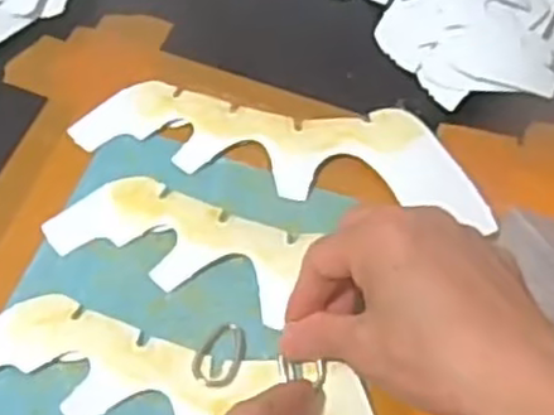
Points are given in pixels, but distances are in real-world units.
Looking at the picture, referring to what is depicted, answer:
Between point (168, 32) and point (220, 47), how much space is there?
0.03m

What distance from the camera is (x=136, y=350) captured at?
15.49 inches

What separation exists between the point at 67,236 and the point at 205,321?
3.25 inches

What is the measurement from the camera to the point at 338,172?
1.506 feet

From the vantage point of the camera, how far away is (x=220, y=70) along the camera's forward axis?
50.8cm

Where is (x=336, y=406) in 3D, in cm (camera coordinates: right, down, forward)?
(2.6, 8.8, 38.9)

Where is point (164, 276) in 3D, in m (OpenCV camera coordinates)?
(-0.054, 0.034, 0.420)

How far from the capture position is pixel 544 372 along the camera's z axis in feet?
1.00

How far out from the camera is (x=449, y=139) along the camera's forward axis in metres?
0.48

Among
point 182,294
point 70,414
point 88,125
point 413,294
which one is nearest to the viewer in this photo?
point 413,294

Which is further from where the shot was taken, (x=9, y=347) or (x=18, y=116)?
(x=18, y=116)

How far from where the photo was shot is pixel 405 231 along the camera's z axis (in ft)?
1.12

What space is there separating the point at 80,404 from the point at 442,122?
24.5 centimetres

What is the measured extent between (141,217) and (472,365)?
190 millimetres

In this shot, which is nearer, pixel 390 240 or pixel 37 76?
pixel 390 240

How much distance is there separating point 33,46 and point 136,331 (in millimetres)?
199

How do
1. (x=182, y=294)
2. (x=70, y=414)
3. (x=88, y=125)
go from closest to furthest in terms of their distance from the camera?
1. (x=70, y=414)
2. (x=182, y=294)
3. (x=88, y=125)

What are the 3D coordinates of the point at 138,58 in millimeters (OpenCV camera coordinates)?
(-81, -87, 506)

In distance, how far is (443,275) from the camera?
330 mm

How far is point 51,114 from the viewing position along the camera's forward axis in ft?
1.56

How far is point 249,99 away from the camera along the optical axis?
1.613 feet

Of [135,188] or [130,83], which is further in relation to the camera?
[130,83]

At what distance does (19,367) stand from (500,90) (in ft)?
0.95
